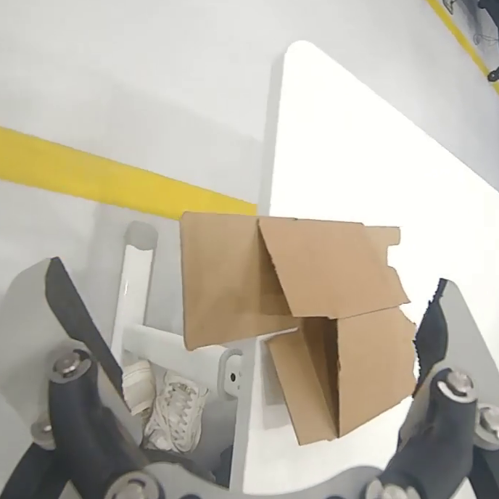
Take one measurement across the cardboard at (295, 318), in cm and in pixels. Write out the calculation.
True size ≈ 13.8 cm
Opposite edges: (293, 427), (298, 220)
Apparent size = √((298 − 293)² + (427 − 220)²) = 207 px
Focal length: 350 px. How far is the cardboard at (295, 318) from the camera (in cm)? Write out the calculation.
Depth = focal length × true size / apparent size = 350 × 13.8 / 207 = 23.3 cm
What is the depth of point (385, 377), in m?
0.265
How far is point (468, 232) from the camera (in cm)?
46.1
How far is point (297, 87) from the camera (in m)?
0.255
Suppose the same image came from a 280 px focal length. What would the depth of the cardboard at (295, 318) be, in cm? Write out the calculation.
Depth = focal length × true size / apparent size = 280 × 13.8 / 207 = 18.7 cm
